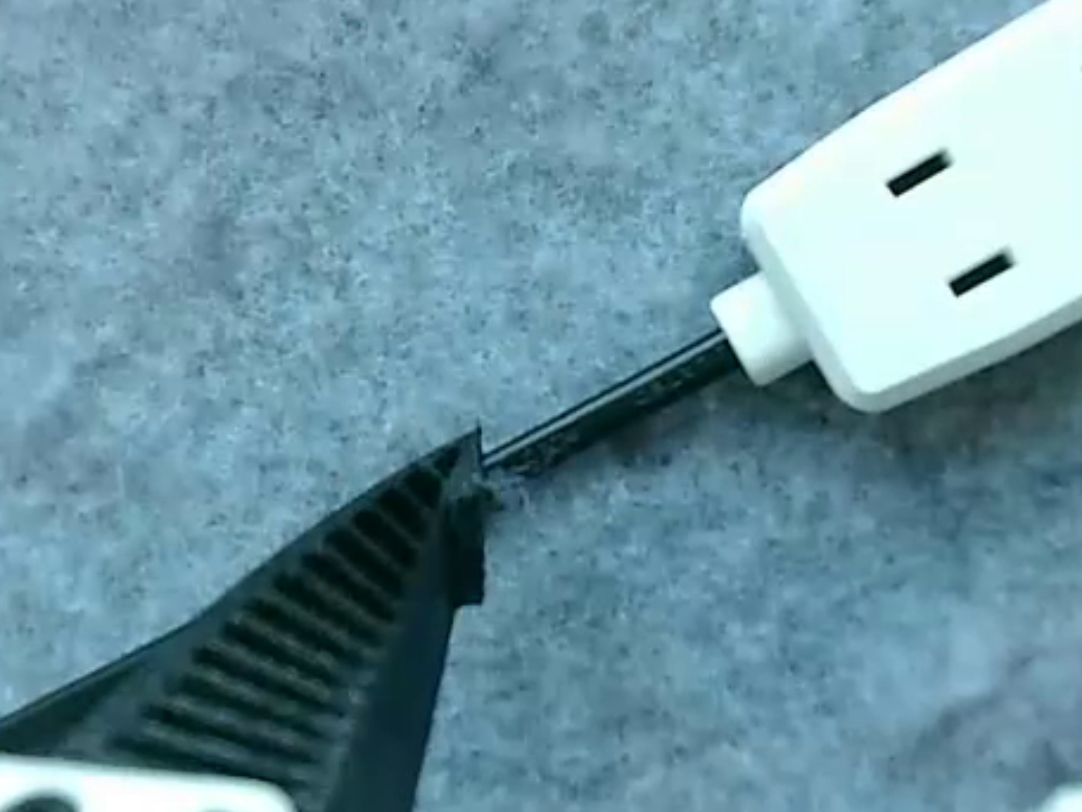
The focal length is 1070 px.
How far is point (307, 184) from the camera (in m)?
0.139
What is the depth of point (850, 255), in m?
0.111
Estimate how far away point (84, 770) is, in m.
0.076
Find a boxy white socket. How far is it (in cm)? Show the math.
Location: (1014, 214)
Edges: (913, 82), (1061, 329)
Span in the image = √((1061 − 913)² + (329 − 82)²) = 288 px
Actual span ≈ 2.9 cm
Distance from the camera = focal length × actual span / span in the image = 1070 × 2.9 / 288 = 10.8 cm
